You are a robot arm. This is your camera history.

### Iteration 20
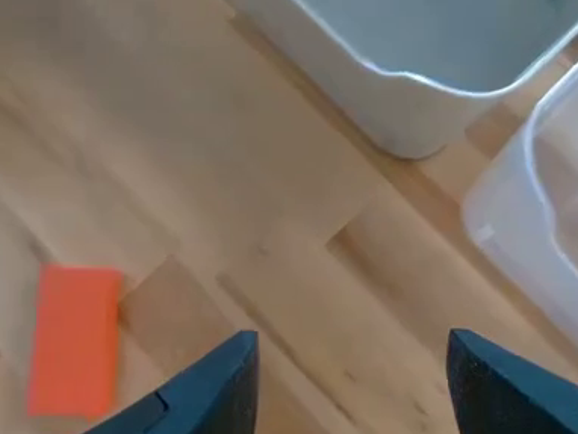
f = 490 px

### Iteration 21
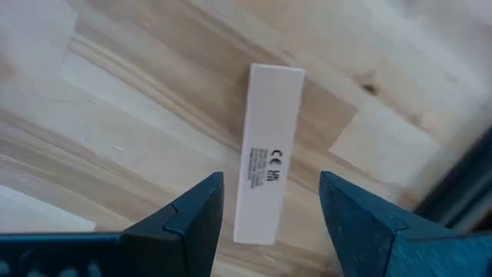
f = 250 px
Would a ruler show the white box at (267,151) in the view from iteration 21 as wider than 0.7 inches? yes
